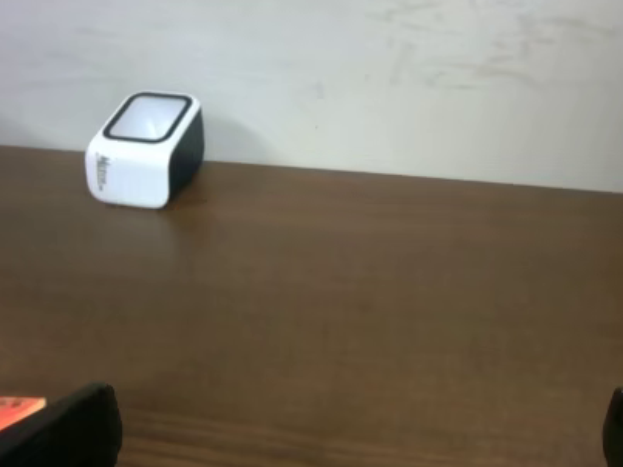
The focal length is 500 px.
distance from camera to the point at (30, 220): 51.9 cm.
the point at (8, 274) camera depth: 43.9 cm.
the point at (285, 51) depth from viewpoint: 57.4 cm.
point-to-point distance the point at (280, 441)–the point at (30, 220): 36.8 cm.
